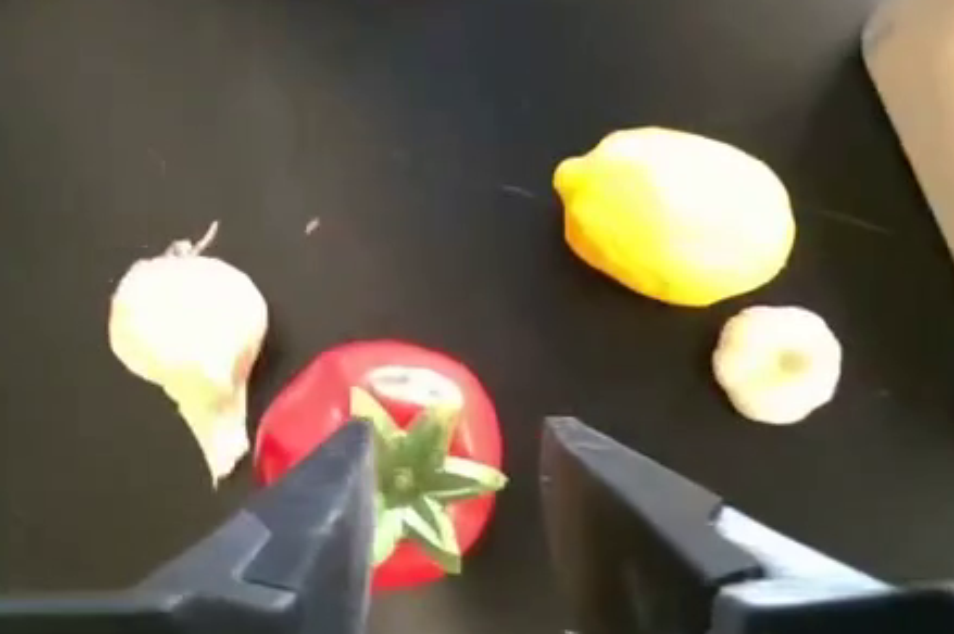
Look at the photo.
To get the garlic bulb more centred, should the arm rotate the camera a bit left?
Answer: yes
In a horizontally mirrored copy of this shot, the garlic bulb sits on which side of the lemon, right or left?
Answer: right
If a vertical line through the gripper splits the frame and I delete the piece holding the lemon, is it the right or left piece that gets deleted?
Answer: right
